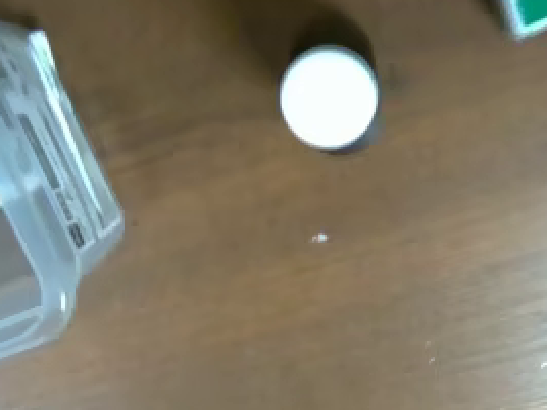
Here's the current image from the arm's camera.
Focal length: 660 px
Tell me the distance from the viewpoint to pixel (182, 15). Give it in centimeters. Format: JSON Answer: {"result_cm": 31.1}
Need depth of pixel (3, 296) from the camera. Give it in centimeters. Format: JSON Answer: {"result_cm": 35.6}
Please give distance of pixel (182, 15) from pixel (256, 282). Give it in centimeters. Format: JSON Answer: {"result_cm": 13.2}
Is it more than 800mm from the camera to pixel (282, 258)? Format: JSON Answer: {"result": false}
